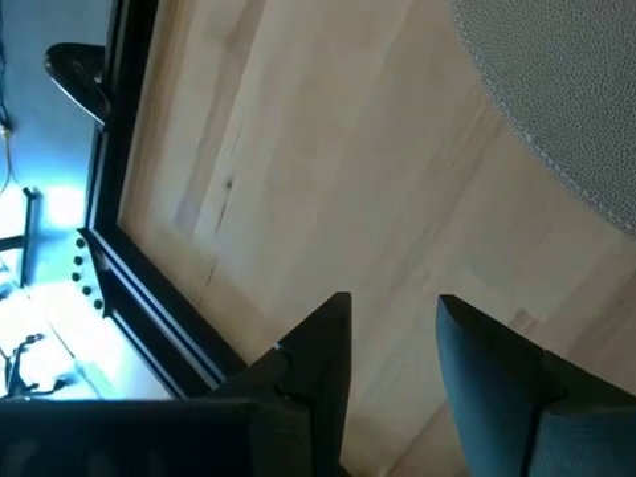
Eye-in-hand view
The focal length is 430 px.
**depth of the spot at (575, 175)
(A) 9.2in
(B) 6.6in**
B

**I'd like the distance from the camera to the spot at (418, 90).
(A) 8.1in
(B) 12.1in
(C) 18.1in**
A

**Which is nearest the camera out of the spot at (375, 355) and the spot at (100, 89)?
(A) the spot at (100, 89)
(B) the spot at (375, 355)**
B

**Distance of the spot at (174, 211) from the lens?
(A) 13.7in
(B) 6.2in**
A

